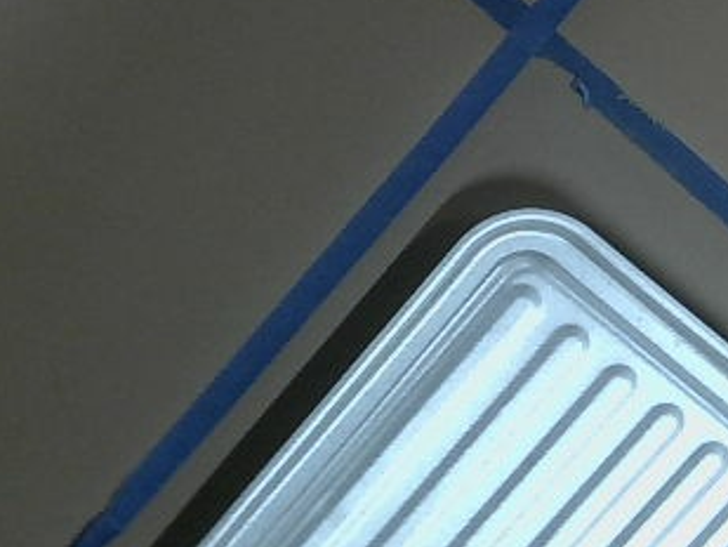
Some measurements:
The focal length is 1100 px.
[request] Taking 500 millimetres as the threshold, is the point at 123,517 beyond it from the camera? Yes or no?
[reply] No
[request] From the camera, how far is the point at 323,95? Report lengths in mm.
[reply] 329
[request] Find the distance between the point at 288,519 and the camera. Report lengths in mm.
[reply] 355
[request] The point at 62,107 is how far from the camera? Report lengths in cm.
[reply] 33.6
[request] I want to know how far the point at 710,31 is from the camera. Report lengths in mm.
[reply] 316
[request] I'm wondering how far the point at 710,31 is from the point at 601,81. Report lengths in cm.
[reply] 3.6
